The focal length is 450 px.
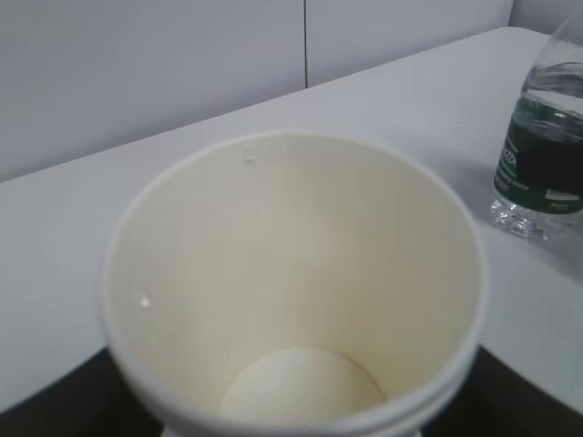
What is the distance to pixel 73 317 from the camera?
0.774ft

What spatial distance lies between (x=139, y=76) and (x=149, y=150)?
7.7cm

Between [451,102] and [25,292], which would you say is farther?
[451,102]

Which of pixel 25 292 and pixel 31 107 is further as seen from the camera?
pixel 31 107

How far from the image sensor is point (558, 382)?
0.734 feet

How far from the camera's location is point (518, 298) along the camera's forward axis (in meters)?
0.269

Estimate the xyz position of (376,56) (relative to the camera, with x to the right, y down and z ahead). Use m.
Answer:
(0.105, -0.191, 0.573)

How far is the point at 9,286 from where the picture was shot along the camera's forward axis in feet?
0.818

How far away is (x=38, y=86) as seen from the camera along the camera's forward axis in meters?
0.362

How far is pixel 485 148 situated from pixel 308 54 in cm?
21.9

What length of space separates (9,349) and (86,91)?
0.241m

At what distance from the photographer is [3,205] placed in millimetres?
308

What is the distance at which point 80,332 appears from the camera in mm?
228

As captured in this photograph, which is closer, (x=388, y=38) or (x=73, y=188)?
(x=73, y=188)

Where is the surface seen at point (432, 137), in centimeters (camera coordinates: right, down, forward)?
(13.0, -6.4, 42.2)

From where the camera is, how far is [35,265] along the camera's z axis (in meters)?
0.264

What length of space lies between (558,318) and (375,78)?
358mm

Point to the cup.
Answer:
[291,273]
